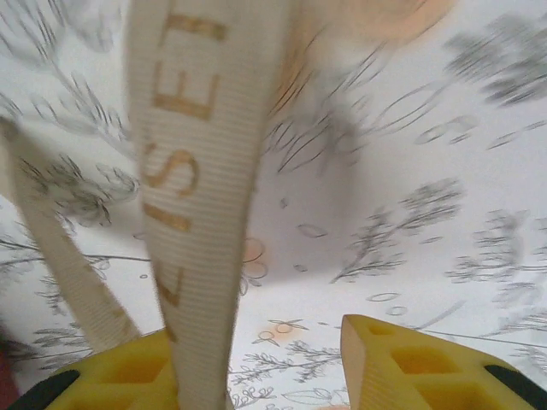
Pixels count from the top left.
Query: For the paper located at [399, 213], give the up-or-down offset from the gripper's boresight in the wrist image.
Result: 2.3 centimeters up
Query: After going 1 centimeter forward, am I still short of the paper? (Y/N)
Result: Y
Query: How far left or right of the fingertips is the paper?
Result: 4.0 centimeters right
